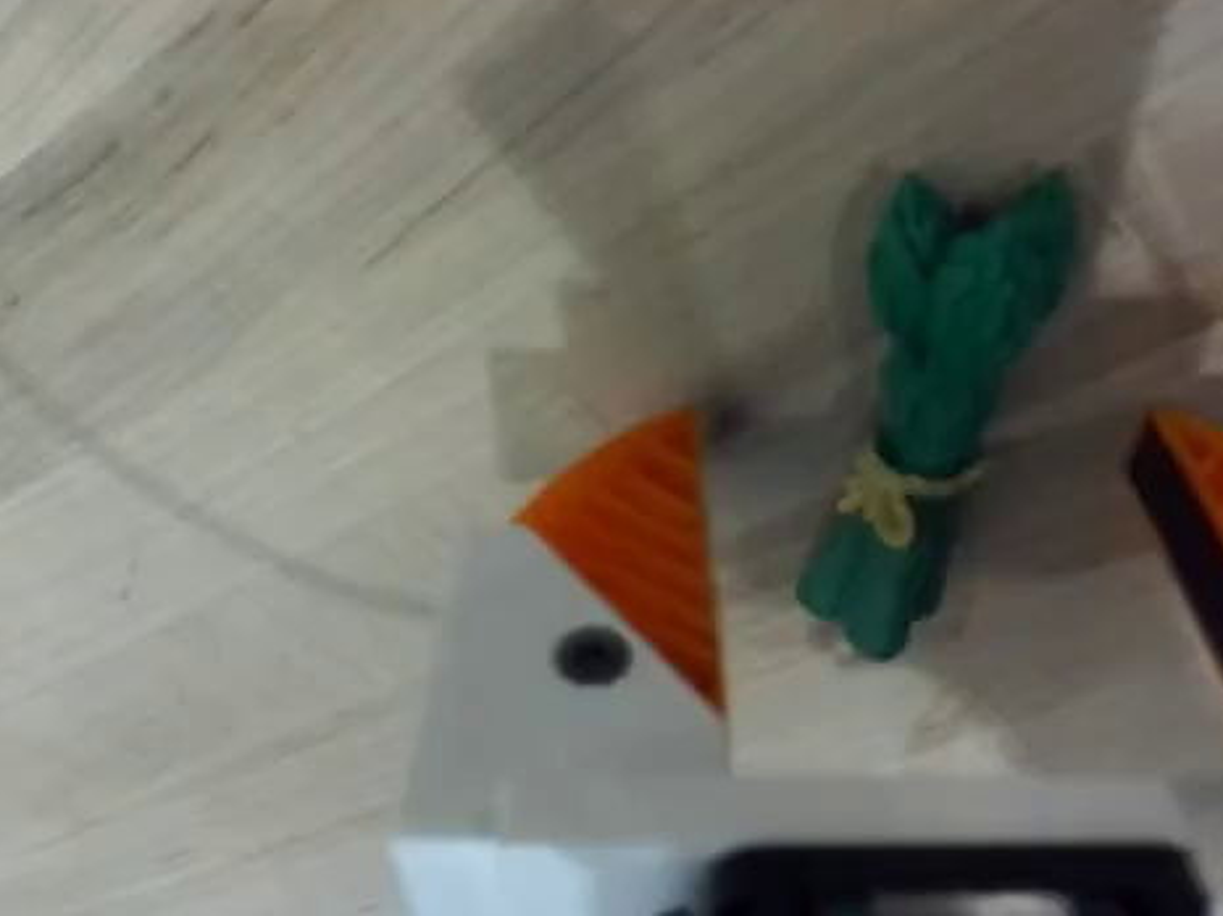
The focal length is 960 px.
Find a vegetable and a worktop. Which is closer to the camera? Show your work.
Vegetable: at (932, 414), depth: about 17.4 cm
Worktop: at (172, 364), depth: about 19.7 cm
Compare the depths: 17.4 < 19.7
Answer: vegetable
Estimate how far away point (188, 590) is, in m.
0.227
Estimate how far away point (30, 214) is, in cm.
18.2
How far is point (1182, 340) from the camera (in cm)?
18.9
